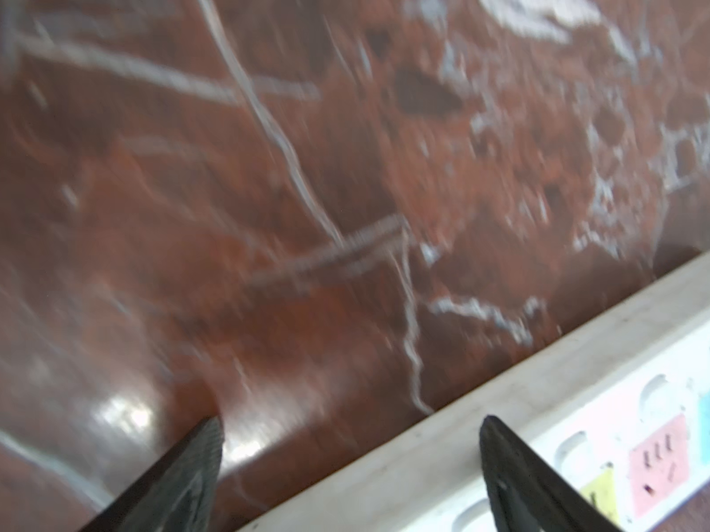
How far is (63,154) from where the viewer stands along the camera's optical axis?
0.075 metres

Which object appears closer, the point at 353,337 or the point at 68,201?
the point at 68,201

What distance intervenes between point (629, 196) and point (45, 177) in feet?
0.712

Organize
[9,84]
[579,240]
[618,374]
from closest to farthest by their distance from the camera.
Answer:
[9,84]
[618,374]
[579,240]

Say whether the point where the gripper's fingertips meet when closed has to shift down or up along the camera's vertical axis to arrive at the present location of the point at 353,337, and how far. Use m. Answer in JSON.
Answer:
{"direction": "up", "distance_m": 0.027}

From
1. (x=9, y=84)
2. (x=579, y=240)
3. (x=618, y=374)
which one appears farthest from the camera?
(x=579, y=240)

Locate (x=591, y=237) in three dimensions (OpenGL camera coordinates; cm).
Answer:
(10.7, 1.2, -13.6)

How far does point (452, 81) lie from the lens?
10.6 centimetres

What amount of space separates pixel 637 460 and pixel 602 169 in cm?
11.2

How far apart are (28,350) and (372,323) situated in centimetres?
9.9

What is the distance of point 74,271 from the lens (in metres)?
0.080

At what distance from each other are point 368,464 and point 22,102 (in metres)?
0.141

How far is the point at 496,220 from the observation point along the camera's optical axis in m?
0.119

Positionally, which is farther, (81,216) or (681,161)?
(681,161)

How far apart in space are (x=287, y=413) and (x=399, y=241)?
0.069 m

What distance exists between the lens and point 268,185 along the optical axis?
0.301 ft

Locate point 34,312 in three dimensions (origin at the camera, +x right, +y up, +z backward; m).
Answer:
(-0.085, -0.012, -0.078)

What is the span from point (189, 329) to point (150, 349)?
12mm

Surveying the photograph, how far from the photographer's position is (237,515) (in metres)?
0.103

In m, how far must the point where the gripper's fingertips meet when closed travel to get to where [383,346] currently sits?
0.031

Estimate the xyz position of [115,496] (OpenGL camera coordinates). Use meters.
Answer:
(-0.073, -0.066, -0.090)

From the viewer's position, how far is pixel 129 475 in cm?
9.1

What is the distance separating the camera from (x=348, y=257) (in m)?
0.103

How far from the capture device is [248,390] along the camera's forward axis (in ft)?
0.323

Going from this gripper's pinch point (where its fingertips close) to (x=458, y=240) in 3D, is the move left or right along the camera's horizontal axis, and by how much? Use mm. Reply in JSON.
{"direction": "right", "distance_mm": 42}

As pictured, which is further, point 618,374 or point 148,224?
point 618,374

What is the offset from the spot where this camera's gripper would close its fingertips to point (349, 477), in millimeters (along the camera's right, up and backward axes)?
(0, -20, -12)
